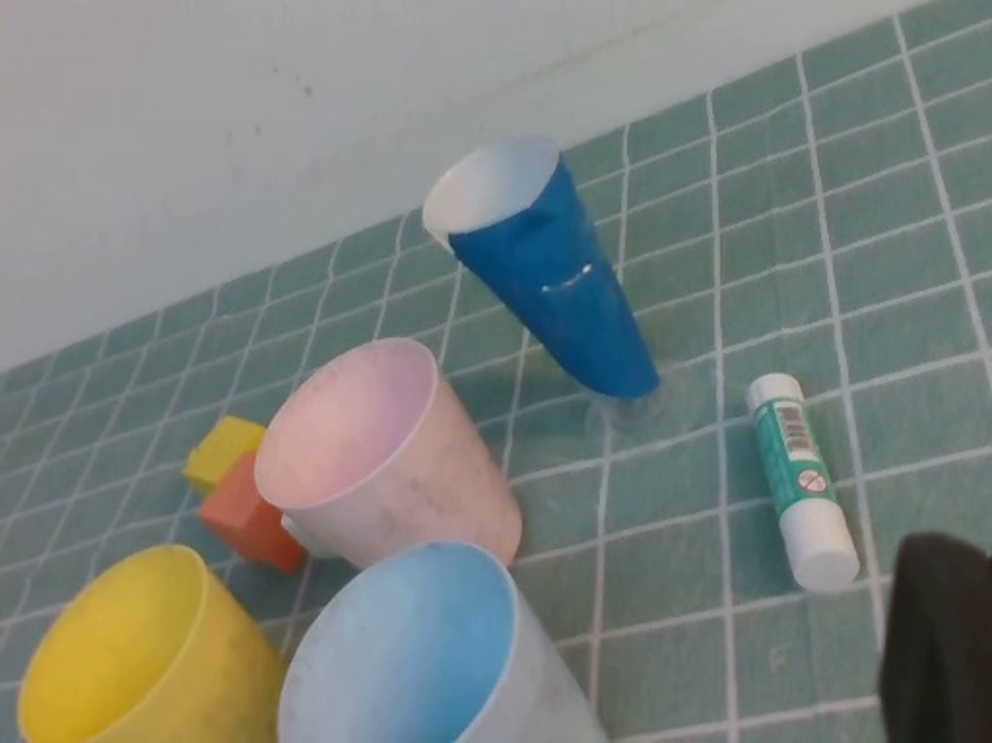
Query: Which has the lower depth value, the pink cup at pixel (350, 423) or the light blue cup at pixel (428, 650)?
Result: light blue cup
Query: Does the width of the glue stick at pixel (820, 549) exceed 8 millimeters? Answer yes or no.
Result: yes
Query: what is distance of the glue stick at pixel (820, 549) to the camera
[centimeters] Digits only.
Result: 36.4
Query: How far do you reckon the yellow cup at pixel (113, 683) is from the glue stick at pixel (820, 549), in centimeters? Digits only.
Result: 25.9
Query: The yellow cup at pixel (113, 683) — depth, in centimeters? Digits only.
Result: 43.4
